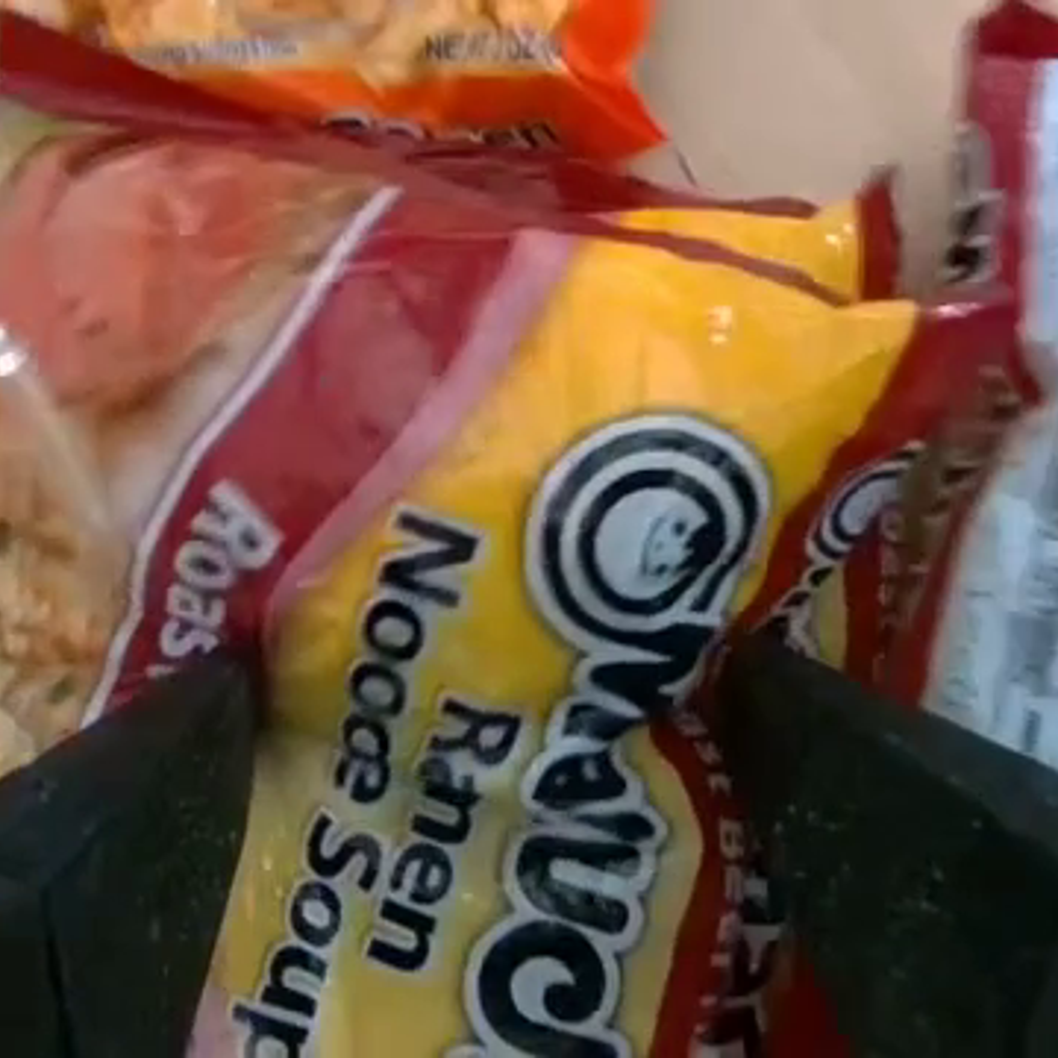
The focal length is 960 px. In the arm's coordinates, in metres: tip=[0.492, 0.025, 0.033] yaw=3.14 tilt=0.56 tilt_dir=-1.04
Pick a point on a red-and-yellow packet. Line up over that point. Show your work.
Red-and-yellow packet: pixel (504, 589)
Where the gripper would land: (506, 695)
Offset right in the image ≈ 0.003 m
Offset up in the image ≈ 0.011 m
Image right, in the arm's axes = (cos(yaw), sin(yaw)) = (cos(3.14), sin(3.14)) = (-1.000, 0.002)
Image up, in the arm's axes = (-sin(yaw), cos(yaw)) = (-0.002, -1.000)
Move = offset right × image right + offset up × image up = 0.003 × (-1.000, 0.002) + 0.011 × (-0.002, -1.000) = (-0.003, -0.011) m
Goal = tip + move = (0.492, 0.025) + (-0.003, -0.011) = (0.489, 0.014) m
Length of the move = √((-0.003)² + (-0.011)²) = 0.011 m
Already lined up (within 0.02 m)? 0.011 < 0.02, so yes
